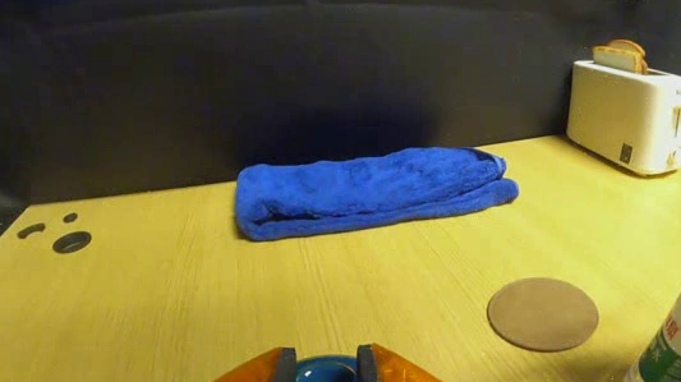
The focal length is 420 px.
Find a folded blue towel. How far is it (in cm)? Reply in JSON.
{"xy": [373, 189], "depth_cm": 54.4}
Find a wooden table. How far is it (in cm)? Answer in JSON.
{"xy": [137, 311], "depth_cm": 33.8}
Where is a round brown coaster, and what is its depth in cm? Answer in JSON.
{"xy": [541, 316], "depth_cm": 28.7}
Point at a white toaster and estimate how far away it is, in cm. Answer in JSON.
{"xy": [630, 113], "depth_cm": 48.7}
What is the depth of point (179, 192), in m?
0.59
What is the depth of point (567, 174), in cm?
54.6
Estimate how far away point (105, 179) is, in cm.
55.1
